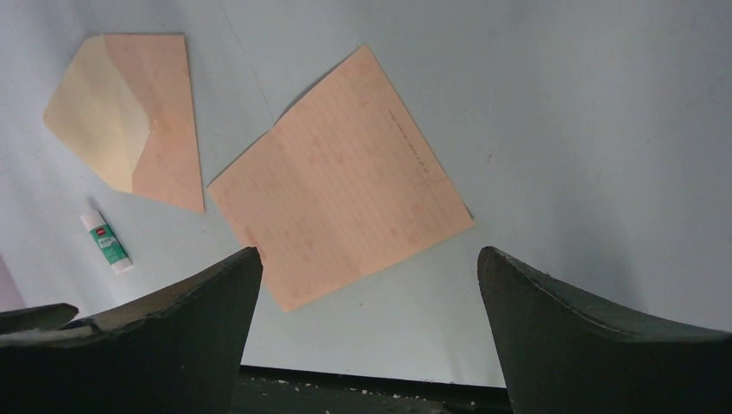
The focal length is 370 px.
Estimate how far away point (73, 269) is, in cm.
53.2
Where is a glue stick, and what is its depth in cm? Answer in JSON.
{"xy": [97, 228], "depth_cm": 44.1}
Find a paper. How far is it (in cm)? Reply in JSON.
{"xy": [337, 196], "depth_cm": 28.7}
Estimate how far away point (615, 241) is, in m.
0.212
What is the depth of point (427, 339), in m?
0.291
